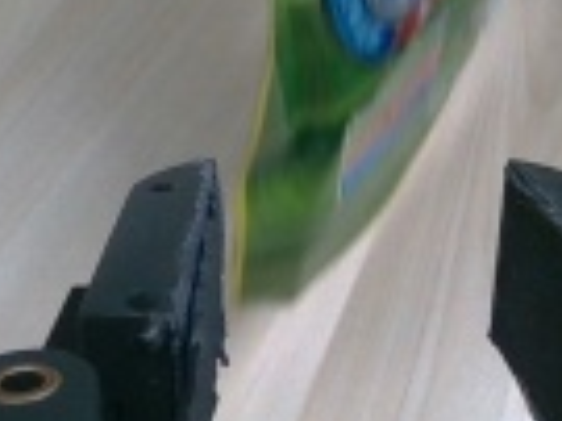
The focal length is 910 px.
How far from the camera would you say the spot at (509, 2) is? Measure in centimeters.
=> approx. 34.0 cm
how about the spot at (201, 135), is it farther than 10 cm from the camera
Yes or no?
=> yes
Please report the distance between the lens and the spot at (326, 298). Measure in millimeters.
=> approx. 234 mm
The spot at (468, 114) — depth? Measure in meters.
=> approx. 0.293 m
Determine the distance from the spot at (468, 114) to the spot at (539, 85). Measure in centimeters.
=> approx. 3.6 cm
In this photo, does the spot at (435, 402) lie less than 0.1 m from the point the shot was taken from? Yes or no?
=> no
